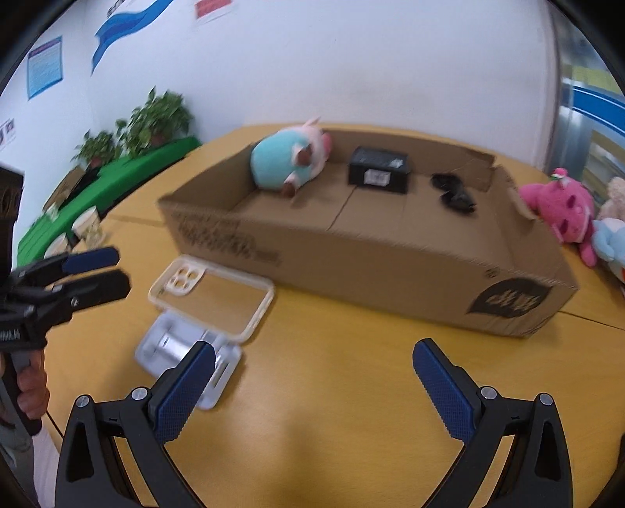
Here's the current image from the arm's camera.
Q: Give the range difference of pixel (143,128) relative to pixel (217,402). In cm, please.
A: In this image, pixel (143,128) is behind pixel (217,402) by roughly 66.3 centimetres.
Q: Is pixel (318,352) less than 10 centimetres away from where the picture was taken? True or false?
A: False
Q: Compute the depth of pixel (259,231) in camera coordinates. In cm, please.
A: The picture puts pixel (259,231) at a depth of 19.5 centimetres.
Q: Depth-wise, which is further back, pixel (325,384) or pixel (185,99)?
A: Checking pixel (325,384) against pixel (185,99), the farther from the camera turns out to be pixel (185,99).
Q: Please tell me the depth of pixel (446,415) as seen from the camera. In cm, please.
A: The depth of pixel (446,415) is 6.7 centimetres.
